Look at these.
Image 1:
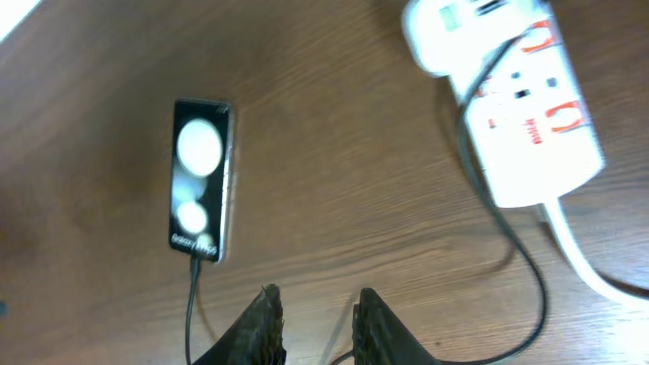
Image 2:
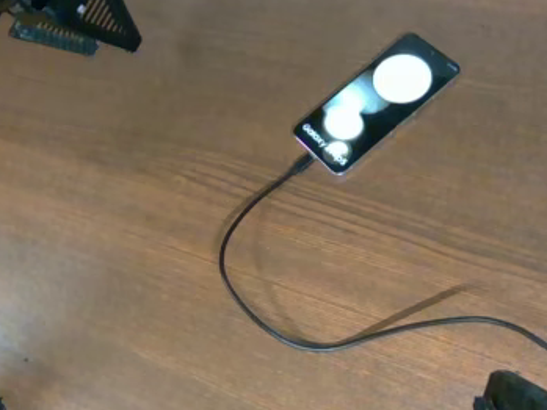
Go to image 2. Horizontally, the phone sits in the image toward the right.
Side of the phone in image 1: left.
